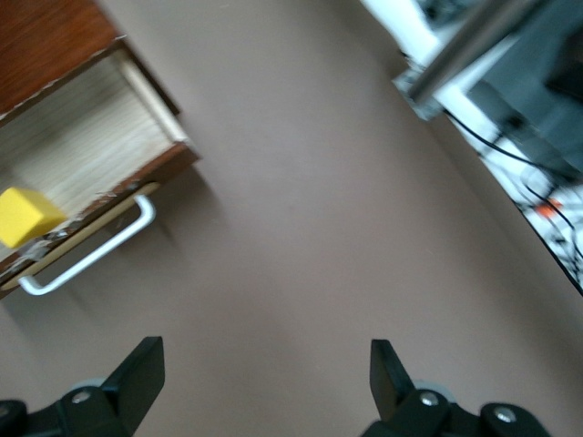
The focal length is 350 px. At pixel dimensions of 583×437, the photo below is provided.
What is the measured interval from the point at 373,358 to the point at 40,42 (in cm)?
41.7

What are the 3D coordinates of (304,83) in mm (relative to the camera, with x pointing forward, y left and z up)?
(568, -18, 221)

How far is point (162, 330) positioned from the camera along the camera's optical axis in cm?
53.8

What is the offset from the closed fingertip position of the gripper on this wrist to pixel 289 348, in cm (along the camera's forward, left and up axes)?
(38.0, -0.4, -13.9)

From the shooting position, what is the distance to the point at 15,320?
20.88 inches

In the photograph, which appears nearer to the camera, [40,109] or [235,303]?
[40,109]

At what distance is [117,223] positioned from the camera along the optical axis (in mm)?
541

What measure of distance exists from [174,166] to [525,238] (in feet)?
1.79

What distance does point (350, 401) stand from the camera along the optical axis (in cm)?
54.3

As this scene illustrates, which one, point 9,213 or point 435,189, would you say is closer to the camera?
point 9,213

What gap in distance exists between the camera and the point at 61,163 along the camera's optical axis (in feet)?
1.39

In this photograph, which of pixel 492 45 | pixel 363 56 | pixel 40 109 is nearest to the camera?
pixel 492 45

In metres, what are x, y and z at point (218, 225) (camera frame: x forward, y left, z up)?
(0.550, 0.118, -0.008)

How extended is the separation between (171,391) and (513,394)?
0.53m

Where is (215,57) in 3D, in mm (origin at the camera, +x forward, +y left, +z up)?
(566, 126, 262)

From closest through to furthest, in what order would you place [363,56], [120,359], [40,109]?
[40,109] < [120,359] < [363,56]

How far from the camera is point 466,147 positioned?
1.877ft

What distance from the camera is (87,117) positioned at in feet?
1.40

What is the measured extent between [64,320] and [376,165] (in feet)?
1.78

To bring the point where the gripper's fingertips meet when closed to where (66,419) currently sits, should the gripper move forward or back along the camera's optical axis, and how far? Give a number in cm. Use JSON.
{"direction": "back", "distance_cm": 6.7}

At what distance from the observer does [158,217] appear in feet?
1.80

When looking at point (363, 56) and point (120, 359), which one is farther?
point (363, 56)

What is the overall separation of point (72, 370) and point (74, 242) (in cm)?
25.5

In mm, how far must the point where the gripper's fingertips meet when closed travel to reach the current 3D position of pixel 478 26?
351

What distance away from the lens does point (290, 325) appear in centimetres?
54.6

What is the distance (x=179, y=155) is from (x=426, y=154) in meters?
0.39

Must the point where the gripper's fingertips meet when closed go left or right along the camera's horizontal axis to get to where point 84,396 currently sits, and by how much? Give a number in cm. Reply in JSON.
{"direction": "left", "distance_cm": 5.2}
